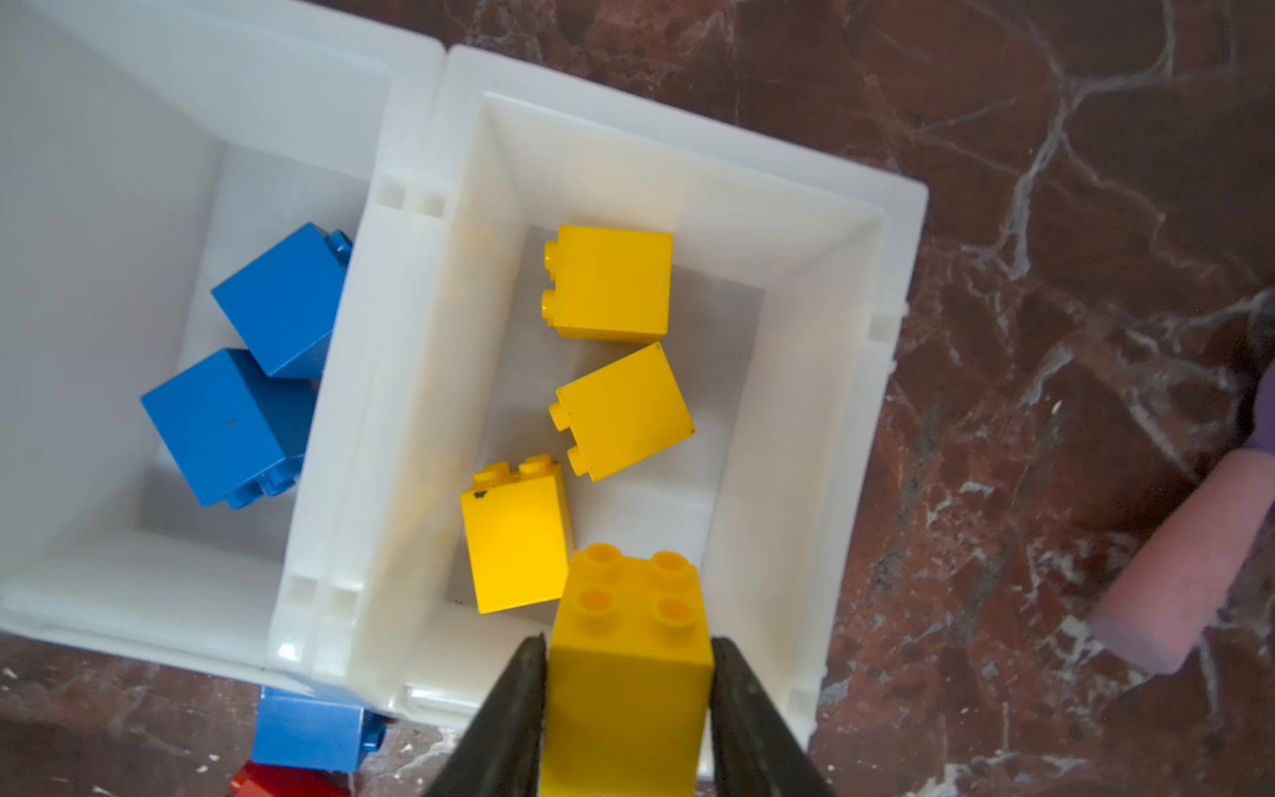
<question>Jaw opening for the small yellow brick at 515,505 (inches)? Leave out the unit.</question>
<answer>1.3</answer>
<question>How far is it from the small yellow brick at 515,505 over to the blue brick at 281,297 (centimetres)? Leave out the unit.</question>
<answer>9.9</answer>
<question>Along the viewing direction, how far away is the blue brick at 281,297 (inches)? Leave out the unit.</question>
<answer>5.7</answer>
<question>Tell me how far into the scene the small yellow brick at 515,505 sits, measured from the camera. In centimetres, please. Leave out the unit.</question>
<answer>14.9</answer>
